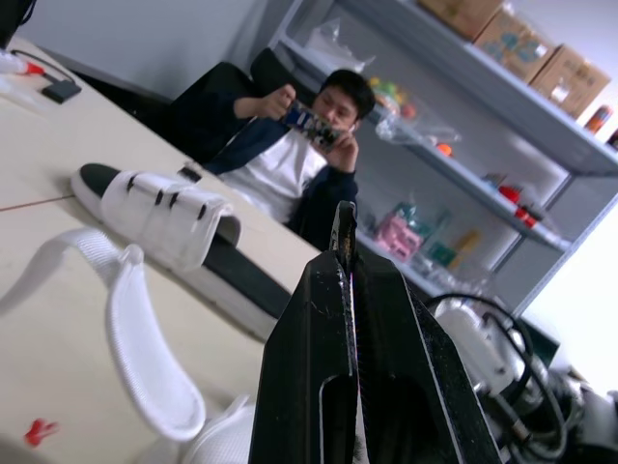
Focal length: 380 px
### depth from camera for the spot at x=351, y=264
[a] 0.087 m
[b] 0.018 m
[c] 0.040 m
[a] 0.087 m

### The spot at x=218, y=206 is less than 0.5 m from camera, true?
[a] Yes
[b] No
[a] Yes

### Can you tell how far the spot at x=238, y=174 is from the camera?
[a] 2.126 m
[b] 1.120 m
[b] 1.120 m

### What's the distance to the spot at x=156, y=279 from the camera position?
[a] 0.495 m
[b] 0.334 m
[b] 0.334 m

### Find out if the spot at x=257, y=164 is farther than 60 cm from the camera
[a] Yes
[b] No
[a] Yes

